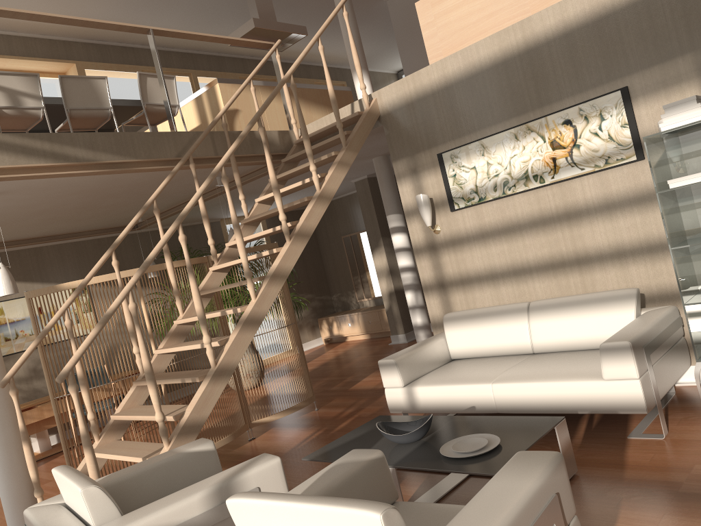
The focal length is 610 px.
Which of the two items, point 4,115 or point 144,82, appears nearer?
point 4,115

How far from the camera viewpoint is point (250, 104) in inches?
277

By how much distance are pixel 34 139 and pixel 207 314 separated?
5.59 feet

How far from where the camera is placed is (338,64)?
39.3 feet

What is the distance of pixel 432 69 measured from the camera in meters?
4.90

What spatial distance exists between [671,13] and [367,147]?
10.3 ft

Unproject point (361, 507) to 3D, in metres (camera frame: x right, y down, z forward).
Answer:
(0.03, 0.59, 1.47)

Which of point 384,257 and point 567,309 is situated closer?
point 567,309

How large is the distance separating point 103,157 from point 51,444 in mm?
3994

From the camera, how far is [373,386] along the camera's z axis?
20.4 feet

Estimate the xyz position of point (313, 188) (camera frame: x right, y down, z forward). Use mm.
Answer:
(-509, -1042, 8437)

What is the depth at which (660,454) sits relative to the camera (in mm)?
3063

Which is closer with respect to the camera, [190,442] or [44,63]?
[190,442]

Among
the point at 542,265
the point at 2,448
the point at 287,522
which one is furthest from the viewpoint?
the point at 542,265

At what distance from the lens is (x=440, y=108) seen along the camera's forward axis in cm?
492

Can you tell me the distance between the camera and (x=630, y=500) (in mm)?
2683

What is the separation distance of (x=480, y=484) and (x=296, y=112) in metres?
5.46

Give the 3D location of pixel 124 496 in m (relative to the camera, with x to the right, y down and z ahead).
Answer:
(-1.06, 1.10, 2.86)

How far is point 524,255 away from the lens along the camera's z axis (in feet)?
15.2

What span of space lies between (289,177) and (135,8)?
4029 millimetres

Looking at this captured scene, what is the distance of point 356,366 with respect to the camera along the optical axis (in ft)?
24.8

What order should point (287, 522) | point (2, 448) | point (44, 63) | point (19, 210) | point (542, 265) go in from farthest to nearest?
point (44, 63), point (19, 210), point (542, 265), point (2, 448), point (287, 522)

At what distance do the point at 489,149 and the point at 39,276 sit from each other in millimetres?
5675
